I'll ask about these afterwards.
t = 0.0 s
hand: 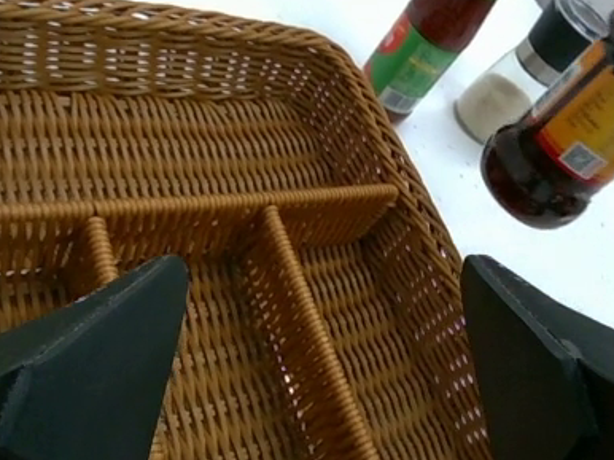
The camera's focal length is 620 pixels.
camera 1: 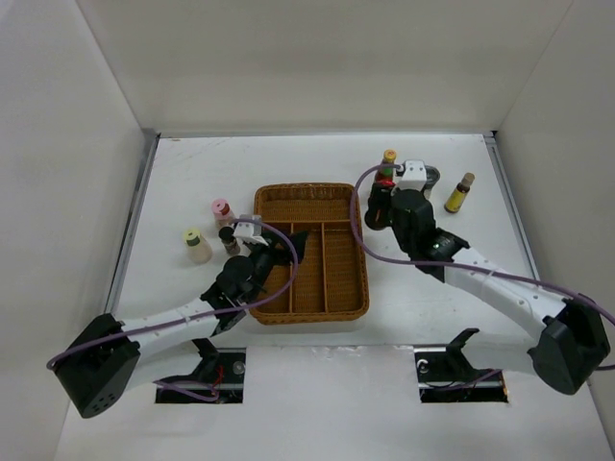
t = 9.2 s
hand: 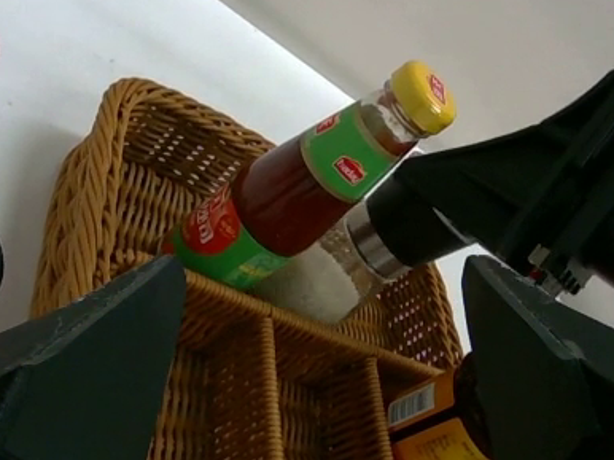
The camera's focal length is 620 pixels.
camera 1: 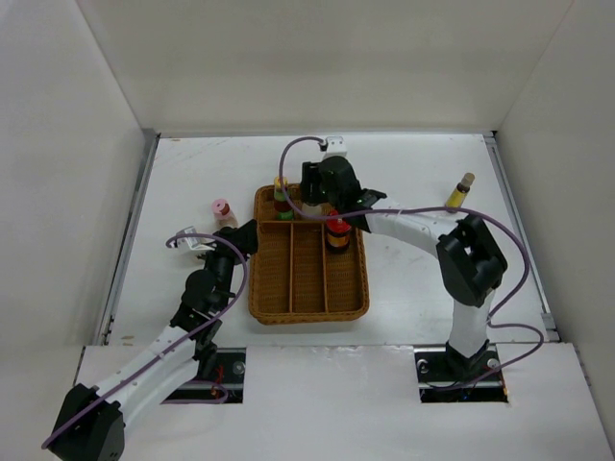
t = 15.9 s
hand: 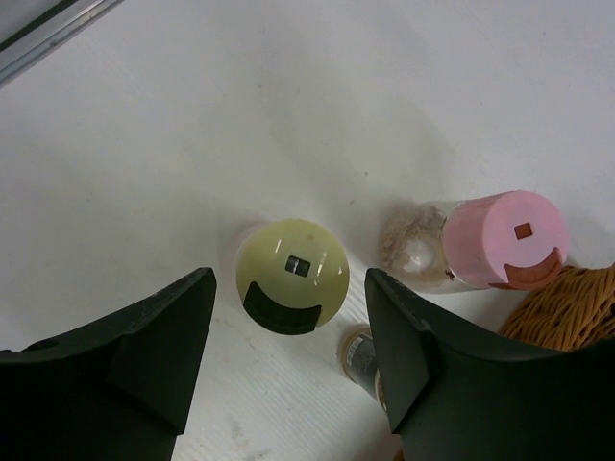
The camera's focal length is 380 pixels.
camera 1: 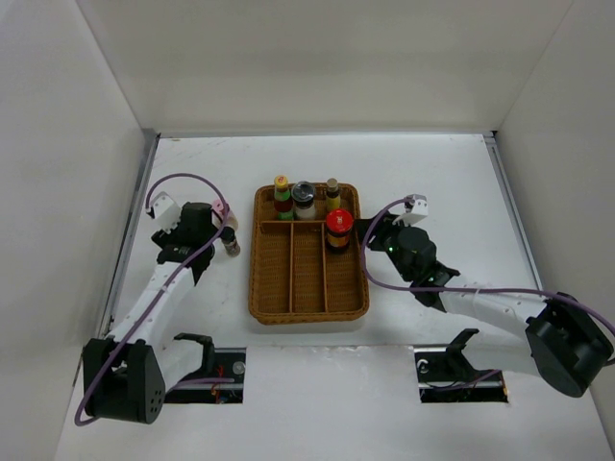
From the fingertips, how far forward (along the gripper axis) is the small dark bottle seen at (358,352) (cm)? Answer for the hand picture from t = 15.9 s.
1.1 cm

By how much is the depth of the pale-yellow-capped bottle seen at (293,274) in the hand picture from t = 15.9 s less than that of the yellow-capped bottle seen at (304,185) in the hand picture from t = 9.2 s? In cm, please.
13.5 cm

